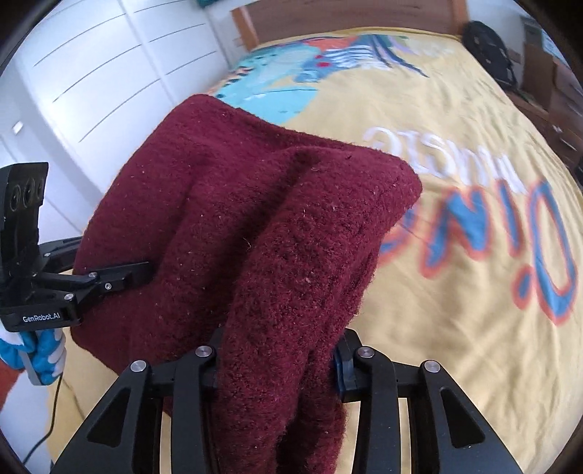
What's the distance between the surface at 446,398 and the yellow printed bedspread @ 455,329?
13.7 centimeters

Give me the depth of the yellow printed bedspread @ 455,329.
Close to 14.4 centimeters.

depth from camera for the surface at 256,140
I'd say 16.0 centimeters.

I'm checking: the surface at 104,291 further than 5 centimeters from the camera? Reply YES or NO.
YES.

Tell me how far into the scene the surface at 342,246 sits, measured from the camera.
7.6 centimeters from the camera.

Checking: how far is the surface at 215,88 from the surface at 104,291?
Around 114.1 centimeters.

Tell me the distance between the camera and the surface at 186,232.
Roughly 12.3 centimeters from the viewpoint.

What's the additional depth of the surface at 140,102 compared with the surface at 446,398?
Just about 81.2 centimeters.

